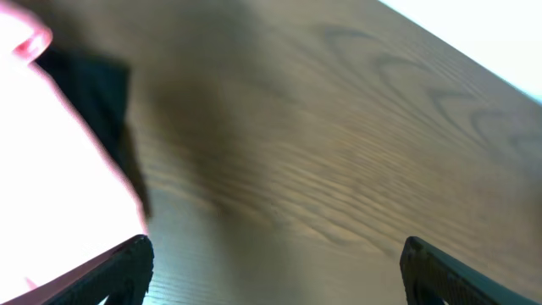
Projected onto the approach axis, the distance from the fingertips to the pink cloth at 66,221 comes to 83 mm.
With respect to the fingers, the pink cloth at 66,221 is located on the left.
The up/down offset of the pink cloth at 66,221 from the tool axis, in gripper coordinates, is 58 mm down.
